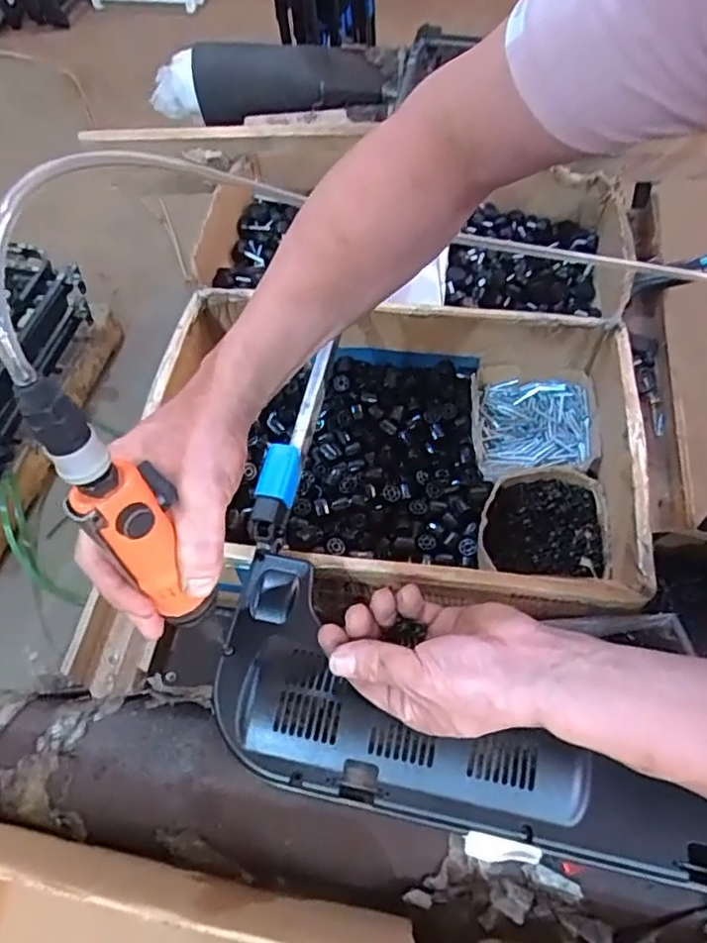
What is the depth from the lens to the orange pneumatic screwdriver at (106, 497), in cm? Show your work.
Opposite edges: (15, 386), (211, 600)
Real span across the view ≈ 15.9 cm
Apparent span = √((211 - 15)² + (600 - 386)²) = 290 px
Focal length ≈ 620 px
Distance from the camera = focal length · real span / apparent span = 620 · 15.9 / 290 = 34.0 cm
